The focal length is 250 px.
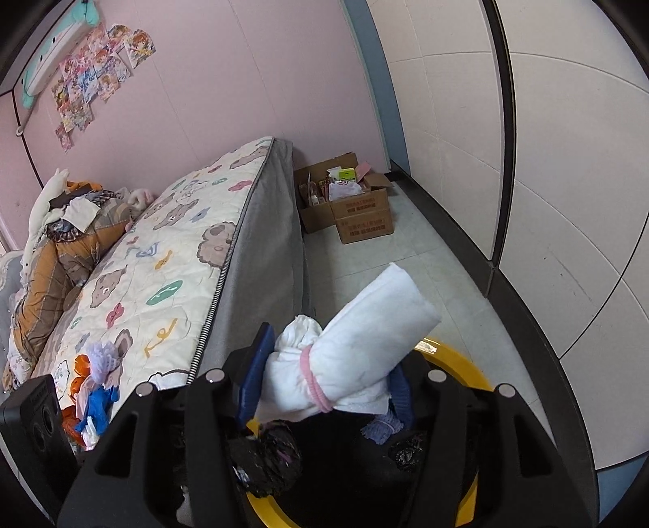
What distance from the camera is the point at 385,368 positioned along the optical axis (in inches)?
3.39

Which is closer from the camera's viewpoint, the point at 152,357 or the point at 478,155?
the point at 152,357

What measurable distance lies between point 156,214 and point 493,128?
1.402m

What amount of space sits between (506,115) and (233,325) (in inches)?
27.99

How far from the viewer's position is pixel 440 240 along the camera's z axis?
1125 millimetres

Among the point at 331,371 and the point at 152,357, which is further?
the point at 152,357

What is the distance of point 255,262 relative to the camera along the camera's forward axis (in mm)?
523

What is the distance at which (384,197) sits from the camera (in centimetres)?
113.8

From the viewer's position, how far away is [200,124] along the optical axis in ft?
4.160

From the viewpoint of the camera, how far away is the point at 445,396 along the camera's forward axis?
2.51 inches

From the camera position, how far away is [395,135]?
4.041 ft

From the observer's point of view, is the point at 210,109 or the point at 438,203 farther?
the point at 210,109

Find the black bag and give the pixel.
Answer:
(268, 455)

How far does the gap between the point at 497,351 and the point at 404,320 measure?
2.732ft

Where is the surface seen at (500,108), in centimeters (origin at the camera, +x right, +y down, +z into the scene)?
(40.9, -36.3, 38.9)

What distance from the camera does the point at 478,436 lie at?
0.057m

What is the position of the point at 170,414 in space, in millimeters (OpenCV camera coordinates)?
(-52, 51, 60)

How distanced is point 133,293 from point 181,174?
129.6cm
